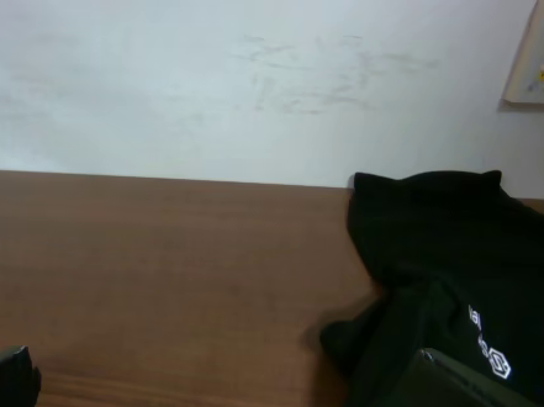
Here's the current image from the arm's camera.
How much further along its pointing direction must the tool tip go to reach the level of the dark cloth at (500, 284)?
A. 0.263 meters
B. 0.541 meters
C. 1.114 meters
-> A
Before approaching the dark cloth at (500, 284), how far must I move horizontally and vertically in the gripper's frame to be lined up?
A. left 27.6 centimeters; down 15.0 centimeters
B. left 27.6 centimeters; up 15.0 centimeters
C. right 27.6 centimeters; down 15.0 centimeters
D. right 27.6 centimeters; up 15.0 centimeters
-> C
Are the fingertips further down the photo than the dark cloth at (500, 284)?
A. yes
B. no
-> A
